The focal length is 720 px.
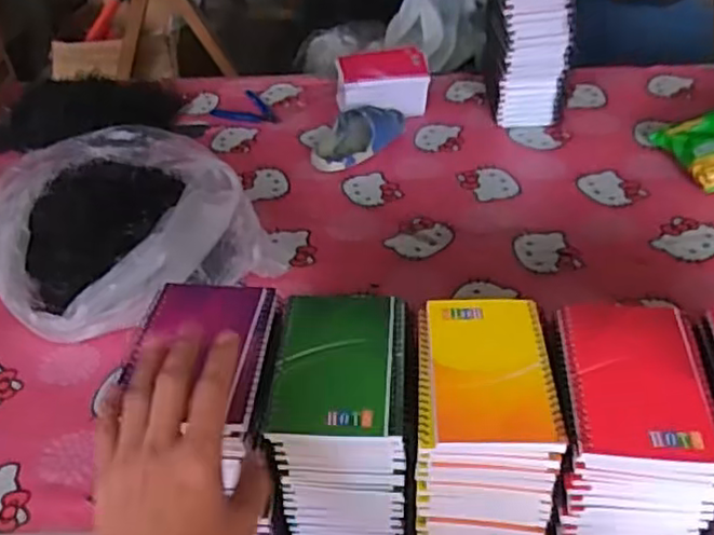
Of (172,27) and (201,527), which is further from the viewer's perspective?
(172,27)

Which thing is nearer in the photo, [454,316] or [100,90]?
[454,316]

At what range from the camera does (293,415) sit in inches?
18.66

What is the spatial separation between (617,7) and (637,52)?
0.129 meters

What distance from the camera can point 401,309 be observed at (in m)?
0.548

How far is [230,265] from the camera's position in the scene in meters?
0.876

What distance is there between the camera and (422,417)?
48.2cm

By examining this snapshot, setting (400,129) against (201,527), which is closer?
(201,527)

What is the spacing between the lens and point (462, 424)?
1.552ft

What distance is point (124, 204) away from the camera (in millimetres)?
867

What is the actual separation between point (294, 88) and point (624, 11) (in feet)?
3.463

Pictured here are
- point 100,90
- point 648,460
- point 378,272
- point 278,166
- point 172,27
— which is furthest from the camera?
point 172,27

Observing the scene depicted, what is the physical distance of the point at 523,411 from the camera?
18.75 inches

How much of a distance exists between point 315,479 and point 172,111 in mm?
958

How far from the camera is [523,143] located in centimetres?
111.7

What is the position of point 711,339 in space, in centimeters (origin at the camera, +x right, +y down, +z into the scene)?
(24.4, 5.0, 51.1)

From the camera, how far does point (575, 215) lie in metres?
0.956

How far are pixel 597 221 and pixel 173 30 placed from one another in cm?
203.6

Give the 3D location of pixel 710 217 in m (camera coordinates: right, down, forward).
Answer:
(0.444, -0.063, 0.932)

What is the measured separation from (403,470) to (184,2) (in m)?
2.288

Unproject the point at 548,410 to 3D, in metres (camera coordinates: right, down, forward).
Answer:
(0.123, 0.093, 0.474)

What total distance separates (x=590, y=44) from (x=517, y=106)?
1.005 metres

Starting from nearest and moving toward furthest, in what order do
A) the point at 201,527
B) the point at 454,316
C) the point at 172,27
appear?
the point at 201,527 < the point at 454,316 < the point at 172,27
